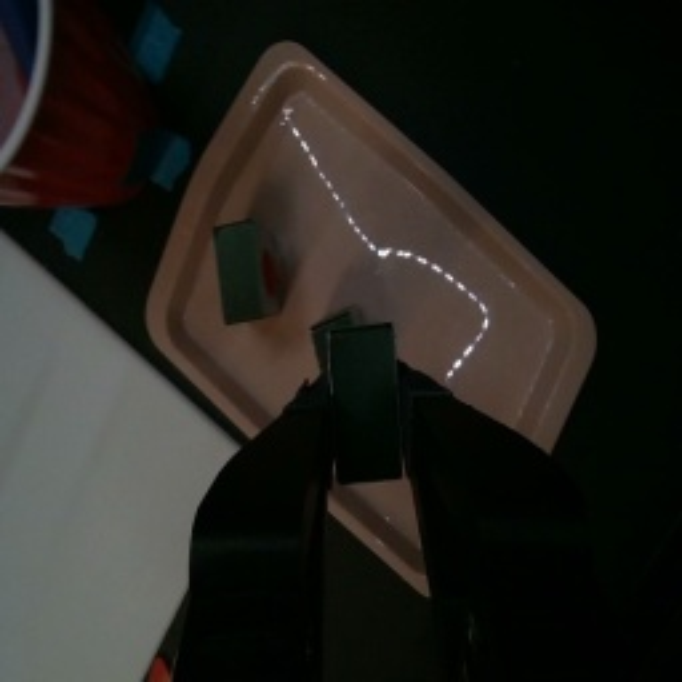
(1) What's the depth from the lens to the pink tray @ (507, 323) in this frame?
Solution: 23 cm
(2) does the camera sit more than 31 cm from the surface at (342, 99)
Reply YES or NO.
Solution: NO
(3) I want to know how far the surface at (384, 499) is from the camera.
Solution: 24 cm
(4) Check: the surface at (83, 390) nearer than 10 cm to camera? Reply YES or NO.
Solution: NO
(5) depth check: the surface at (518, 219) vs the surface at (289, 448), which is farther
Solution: The surface at (518, 219)
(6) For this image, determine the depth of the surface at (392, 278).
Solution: 23 cm
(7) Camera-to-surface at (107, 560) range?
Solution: 25 cm
